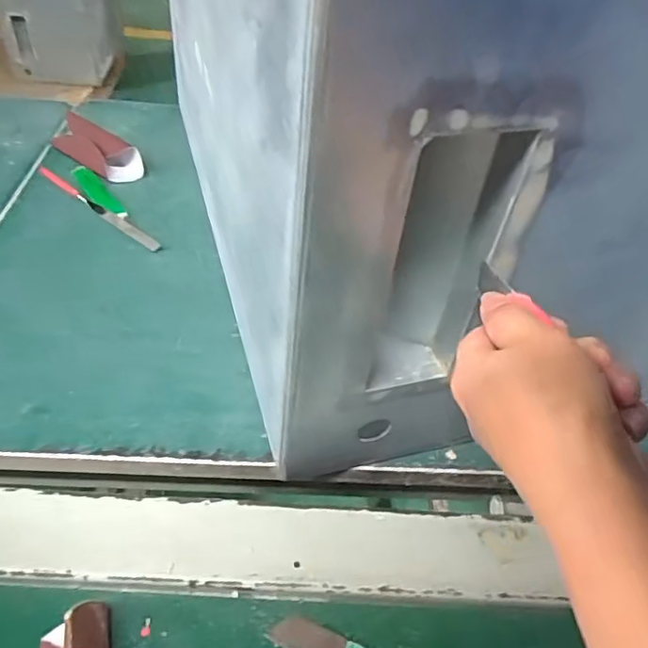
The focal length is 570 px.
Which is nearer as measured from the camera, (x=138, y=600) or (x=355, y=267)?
(x=355, y=267)

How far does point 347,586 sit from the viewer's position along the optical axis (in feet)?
1.00

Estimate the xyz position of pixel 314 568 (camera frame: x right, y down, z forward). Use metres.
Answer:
(-0.005, 0.133, 0.309)

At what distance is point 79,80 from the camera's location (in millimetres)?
2091

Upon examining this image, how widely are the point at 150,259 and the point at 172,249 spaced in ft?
0.08

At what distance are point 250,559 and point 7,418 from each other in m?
0.19

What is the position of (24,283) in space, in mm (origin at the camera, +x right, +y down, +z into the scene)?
(-247, -34, 470)

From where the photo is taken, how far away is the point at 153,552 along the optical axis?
0.31 m

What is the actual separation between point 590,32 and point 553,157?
0.159 ft

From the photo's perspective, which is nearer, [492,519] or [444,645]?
[444,645]

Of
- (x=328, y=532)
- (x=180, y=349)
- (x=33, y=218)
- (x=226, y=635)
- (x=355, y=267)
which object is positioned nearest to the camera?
(x=355, y=267)

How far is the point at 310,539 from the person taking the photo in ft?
1.05

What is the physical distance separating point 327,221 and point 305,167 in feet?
0.08

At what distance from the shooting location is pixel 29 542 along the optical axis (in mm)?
306

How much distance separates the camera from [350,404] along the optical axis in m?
0.32

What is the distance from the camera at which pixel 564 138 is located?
0.741 ft

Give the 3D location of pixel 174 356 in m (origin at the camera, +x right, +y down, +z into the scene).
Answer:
(-0.113, 0.025, 0.430)

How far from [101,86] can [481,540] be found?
2339mm

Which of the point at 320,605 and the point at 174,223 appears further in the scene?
the point at 174,223

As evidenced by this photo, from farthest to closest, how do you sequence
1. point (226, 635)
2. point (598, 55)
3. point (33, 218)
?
point (33, 218)
point (226, 635)
point (598, 55)

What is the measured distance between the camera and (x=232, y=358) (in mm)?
429

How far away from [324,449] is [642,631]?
0.22 metres

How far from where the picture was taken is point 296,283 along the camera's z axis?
24.3cm
